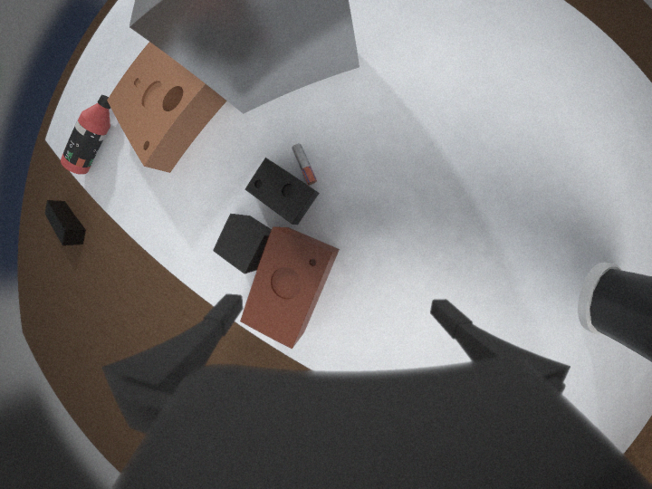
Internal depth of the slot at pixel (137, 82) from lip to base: 0.4 cm
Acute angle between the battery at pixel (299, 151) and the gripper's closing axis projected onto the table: 65 deg
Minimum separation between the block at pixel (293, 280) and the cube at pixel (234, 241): 0.5 cm
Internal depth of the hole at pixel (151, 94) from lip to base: 0.5 cm
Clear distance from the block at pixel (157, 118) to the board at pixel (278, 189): 11.0 cm
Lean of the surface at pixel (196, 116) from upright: 0 deg
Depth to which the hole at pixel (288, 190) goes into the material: 0.5 cm
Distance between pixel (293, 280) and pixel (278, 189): 8.9 cm
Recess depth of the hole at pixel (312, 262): 0.4 cm
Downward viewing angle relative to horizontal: 79 deg
